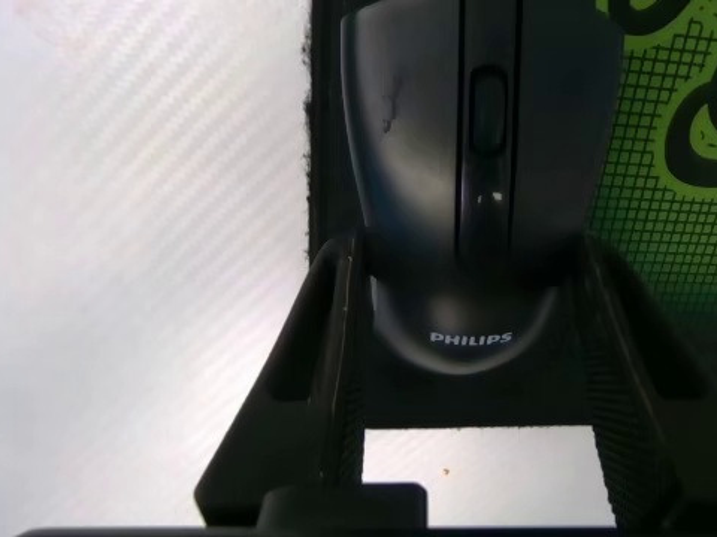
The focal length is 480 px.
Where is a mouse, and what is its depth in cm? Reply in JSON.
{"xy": [483, 76], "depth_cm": 9.2}
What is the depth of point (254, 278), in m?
0.150
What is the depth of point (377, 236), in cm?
11.4
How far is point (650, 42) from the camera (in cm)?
13.4
